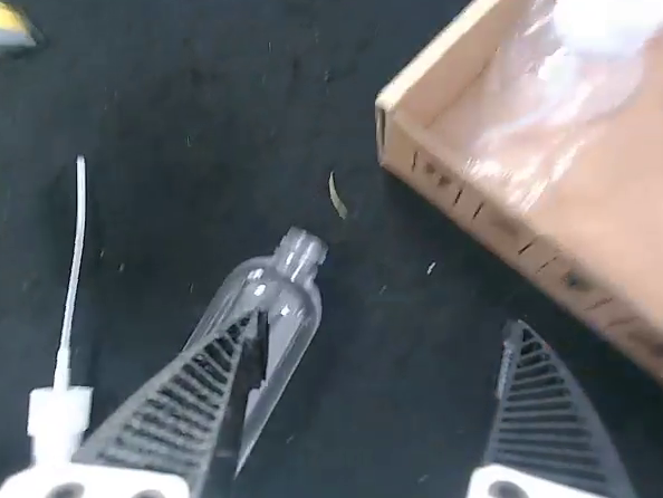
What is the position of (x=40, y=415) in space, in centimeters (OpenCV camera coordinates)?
(-12.1, 6.9, 20.8)

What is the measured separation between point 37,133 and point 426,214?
0.199 m

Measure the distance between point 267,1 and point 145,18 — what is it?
0.213ft

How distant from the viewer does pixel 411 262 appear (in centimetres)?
21.7

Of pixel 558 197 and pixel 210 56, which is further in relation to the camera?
pixel 210 56

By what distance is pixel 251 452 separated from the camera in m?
0.209

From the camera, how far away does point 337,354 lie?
0.212m

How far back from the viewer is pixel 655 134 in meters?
0.218

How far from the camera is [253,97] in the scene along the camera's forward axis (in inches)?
9.61

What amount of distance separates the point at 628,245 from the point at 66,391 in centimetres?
24.1

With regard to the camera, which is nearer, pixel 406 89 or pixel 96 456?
pixel 96 456

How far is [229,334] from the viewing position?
11.7 cm

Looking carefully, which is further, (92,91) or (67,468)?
(92,91)

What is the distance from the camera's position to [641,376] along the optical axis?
0.198 metres

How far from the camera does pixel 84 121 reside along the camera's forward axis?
253 millimetres

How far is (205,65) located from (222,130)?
0.121 feet

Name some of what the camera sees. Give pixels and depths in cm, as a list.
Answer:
- box wall [489,223]: 19.8 cm

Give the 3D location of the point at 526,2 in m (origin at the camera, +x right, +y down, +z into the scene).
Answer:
(0.082, -0.104, 0.217)
